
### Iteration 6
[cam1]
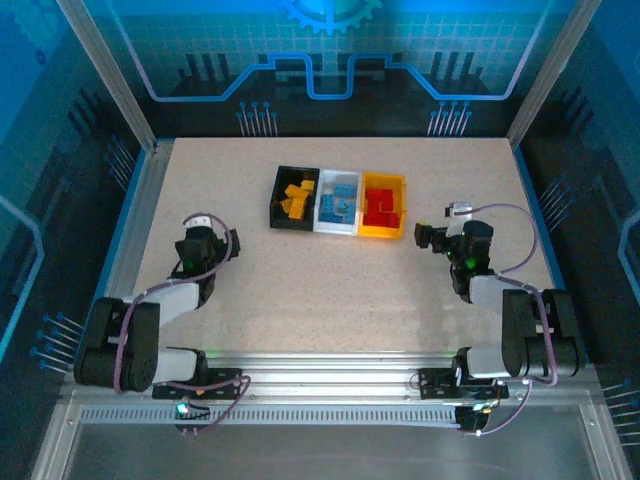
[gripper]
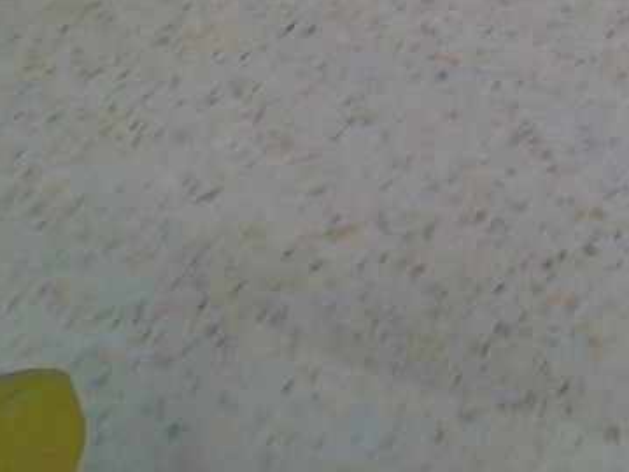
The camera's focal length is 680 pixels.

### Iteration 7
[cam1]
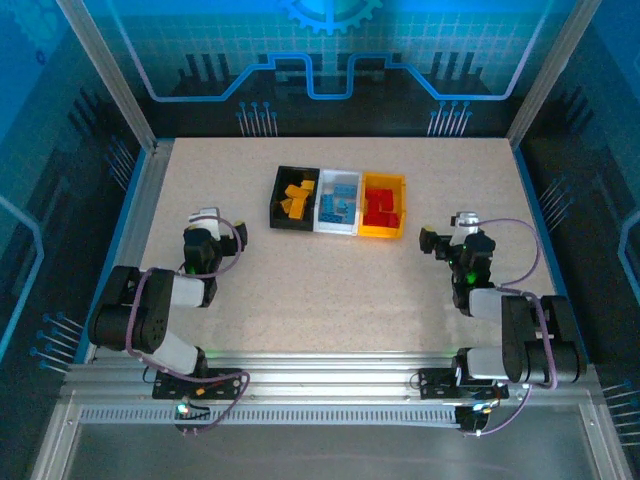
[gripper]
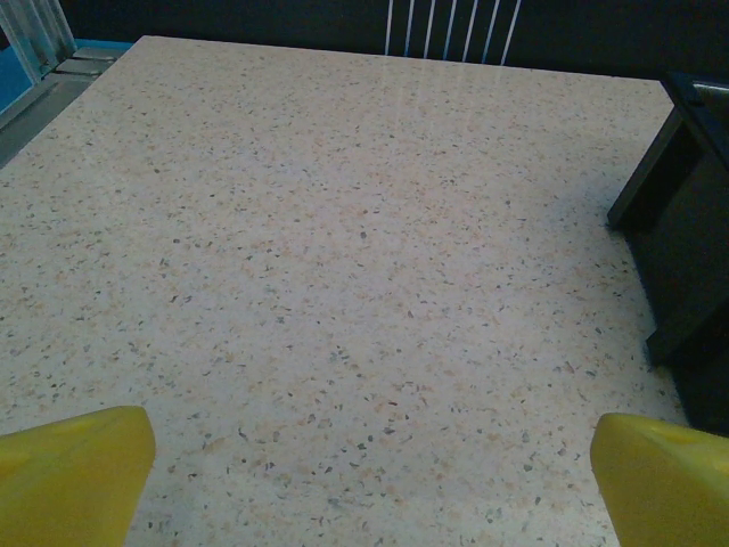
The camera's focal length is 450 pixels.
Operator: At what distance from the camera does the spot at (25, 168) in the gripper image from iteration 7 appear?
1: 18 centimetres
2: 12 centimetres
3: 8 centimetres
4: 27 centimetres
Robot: 4
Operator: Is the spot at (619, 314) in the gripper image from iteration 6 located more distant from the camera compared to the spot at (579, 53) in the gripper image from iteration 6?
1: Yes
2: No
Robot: 2
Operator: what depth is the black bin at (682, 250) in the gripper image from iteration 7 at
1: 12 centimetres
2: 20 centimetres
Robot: 2
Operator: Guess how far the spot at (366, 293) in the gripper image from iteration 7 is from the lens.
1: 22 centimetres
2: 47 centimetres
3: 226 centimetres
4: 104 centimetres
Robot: 1
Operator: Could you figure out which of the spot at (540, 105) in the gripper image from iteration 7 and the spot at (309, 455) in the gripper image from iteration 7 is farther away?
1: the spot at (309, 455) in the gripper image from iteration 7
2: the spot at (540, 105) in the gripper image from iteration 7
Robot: 2
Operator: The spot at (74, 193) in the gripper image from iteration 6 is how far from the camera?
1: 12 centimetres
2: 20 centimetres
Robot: 2
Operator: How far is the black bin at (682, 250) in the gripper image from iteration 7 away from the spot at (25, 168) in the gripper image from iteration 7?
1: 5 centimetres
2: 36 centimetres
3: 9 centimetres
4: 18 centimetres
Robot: 2
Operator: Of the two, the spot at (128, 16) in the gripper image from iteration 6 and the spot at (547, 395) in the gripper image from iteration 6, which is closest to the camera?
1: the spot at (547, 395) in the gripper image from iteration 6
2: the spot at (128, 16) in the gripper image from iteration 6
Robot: 1
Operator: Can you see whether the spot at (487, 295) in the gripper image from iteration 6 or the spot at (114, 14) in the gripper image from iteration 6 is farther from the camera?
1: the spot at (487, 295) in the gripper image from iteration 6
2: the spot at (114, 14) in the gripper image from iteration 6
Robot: 2
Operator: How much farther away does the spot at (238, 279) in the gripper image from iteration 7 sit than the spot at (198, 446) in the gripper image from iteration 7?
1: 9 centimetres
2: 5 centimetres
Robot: 2
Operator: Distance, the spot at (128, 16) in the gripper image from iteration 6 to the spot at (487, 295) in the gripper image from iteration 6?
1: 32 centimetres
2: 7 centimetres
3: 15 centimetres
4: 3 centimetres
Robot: 3
